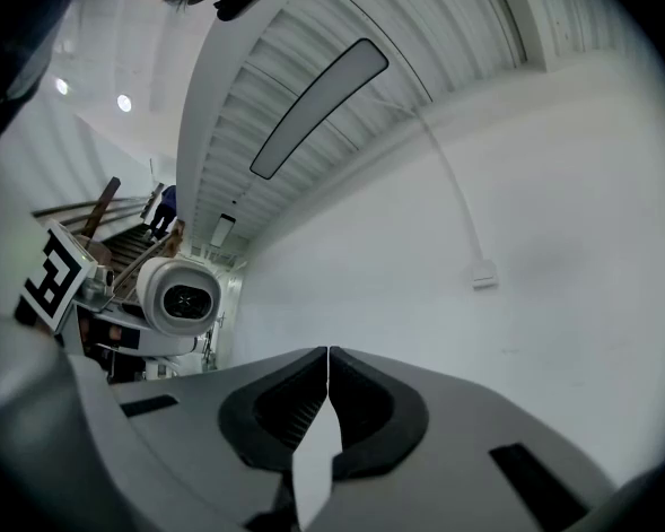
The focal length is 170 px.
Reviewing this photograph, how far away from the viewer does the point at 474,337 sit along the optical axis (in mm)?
437

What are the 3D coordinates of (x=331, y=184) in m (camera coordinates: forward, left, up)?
(1.433, 0.009, 0.722)

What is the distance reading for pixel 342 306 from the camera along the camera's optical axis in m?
0.92

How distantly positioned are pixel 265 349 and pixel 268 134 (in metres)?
1.95

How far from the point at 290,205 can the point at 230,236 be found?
1954mm

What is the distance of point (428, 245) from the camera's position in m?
0.65

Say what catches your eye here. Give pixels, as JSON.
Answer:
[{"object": "hair dryer", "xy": [180, 298]}]

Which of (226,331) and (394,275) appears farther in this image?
(226,331)

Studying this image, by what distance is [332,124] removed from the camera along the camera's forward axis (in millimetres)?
1107

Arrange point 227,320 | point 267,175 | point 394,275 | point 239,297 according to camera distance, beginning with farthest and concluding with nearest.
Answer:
point 227,320 > point 239,297 > point 267,175 > point 394,275

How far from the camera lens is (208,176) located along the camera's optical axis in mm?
1636

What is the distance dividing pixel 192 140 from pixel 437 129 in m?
1.84

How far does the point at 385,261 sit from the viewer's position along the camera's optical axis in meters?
0.80

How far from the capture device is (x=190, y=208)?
1.98 meters

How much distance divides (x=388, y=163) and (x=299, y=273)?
40.77 inches

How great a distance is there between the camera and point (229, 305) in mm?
3197

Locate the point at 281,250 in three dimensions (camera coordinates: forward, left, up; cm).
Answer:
(182.8, 55.8, 17.5)

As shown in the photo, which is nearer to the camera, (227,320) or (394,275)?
(394,275)
